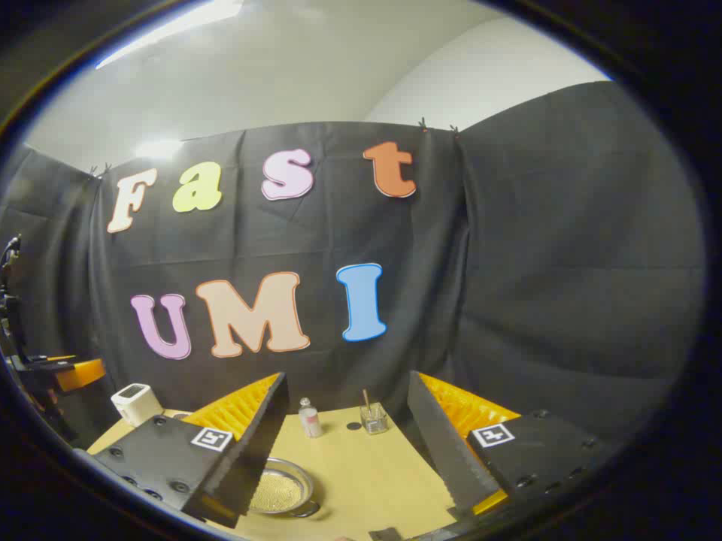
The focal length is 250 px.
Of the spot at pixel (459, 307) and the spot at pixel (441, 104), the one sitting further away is the spot at pixel (441, 104).
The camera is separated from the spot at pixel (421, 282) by 0.944 m.
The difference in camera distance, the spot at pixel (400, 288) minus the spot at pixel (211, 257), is 0.237 m.
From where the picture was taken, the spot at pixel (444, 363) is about 0.977 m away.
